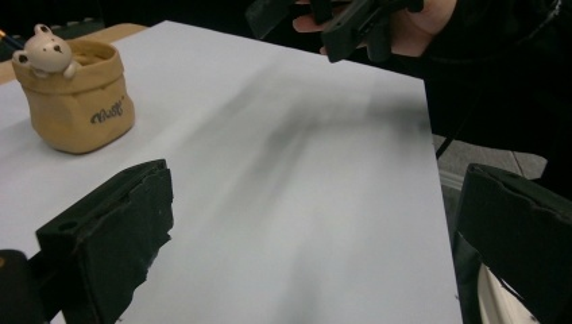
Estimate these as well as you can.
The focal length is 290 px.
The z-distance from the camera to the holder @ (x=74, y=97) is 23.7 centimeters.
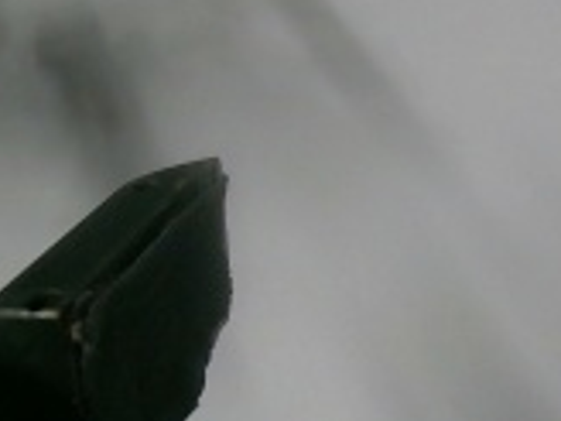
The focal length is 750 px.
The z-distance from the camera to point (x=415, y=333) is 22.6 centimeters.
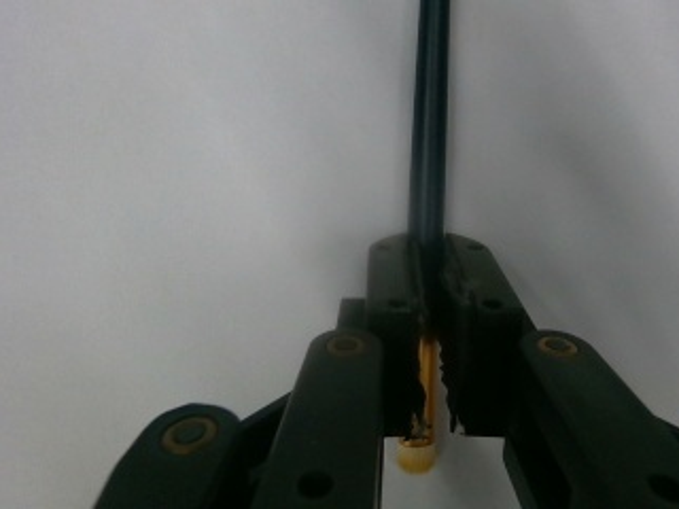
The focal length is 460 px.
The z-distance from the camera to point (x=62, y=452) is 11.3 centimeters.
